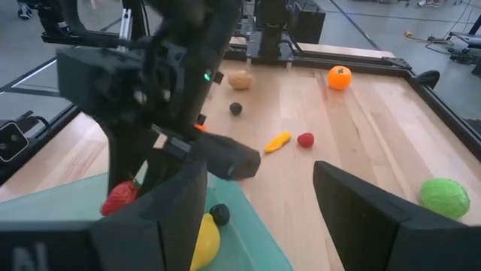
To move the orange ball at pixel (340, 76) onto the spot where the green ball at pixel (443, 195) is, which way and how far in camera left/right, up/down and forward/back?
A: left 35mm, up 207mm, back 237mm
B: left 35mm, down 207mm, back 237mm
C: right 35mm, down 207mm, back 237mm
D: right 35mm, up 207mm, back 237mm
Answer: C
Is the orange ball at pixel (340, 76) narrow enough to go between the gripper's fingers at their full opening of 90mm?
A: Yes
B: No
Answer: A
